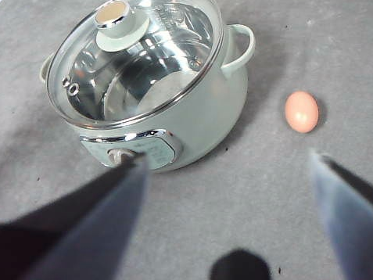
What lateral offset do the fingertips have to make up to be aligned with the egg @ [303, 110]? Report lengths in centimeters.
right: 8.5
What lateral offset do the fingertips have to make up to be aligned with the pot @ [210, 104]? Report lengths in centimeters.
left: 2.9
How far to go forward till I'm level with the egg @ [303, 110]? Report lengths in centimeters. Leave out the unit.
28.9
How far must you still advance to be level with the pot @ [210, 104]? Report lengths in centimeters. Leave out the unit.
26.6
